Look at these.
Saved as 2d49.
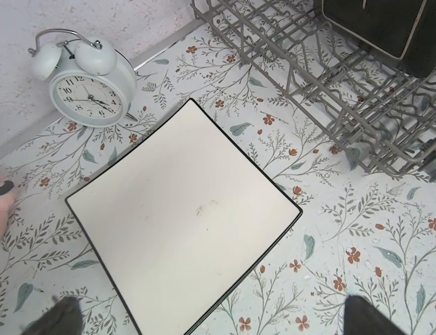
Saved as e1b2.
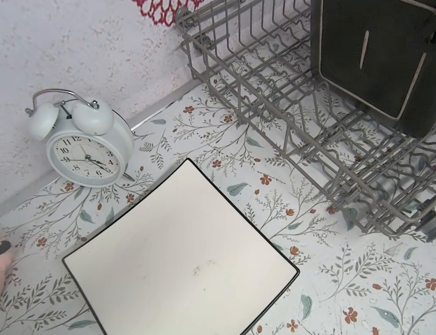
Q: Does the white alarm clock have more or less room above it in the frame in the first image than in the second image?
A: less
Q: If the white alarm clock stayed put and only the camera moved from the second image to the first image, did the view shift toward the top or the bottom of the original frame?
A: the bottom
